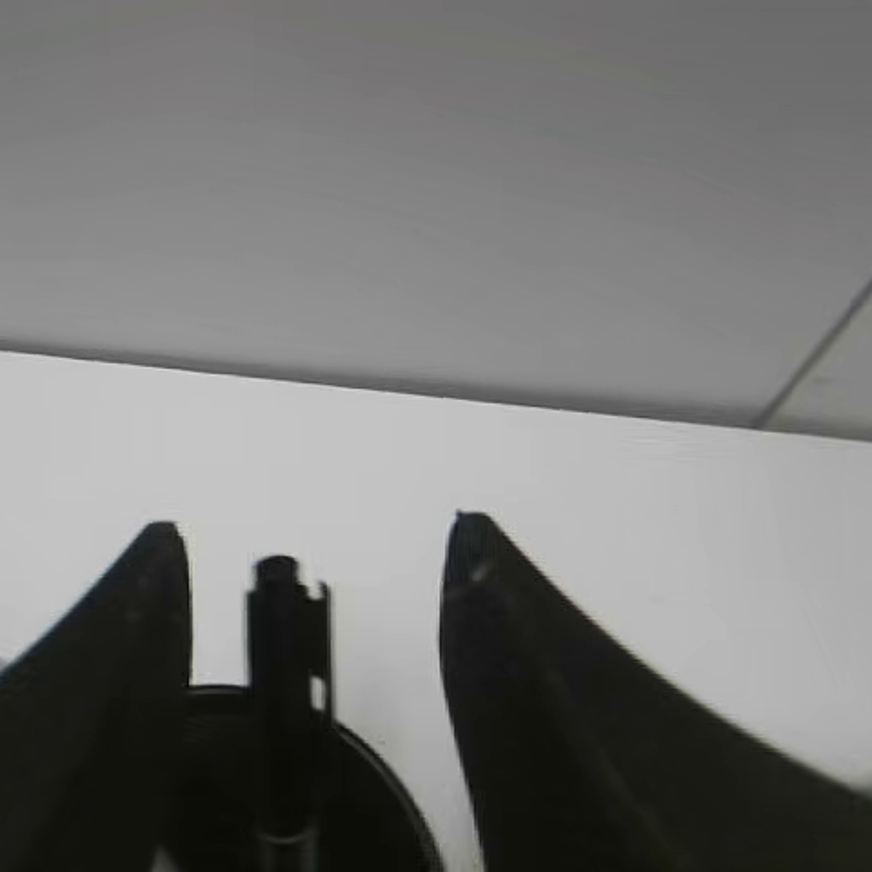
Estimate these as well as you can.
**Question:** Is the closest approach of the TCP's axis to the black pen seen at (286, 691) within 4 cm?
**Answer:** yes

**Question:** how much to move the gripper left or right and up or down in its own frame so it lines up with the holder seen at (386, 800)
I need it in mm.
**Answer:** Shift 11 mm to the right and 49 mm down.

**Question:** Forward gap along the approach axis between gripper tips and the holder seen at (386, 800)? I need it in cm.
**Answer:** 0.9 cm.

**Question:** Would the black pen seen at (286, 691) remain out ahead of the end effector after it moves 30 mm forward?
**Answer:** no

